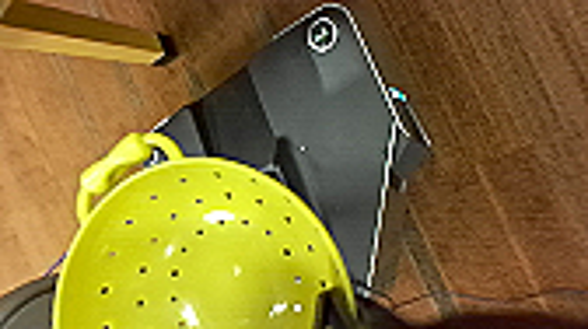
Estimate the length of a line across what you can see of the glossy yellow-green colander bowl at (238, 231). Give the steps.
Actual span ≈ 11.0 cm
Edges: (78, 231), (327, 231)
Span in pixels = 327 - 78 = 249 px
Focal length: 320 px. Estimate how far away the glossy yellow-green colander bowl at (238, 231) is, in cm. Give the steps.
Distance = focal length × actual span / span in pixels = 320 × 11.0 / 249 = 14.1 cm
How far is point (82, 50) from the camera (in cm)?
80.9
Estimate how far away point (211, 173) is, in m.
0.145
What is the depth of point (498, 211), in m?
0.731
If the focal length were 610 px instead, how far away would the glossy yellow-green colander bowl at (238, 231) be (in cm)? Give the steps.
Distance = focal length × actual span / span in pixels = 610 × 11.0 / 249 = 26.9 cm
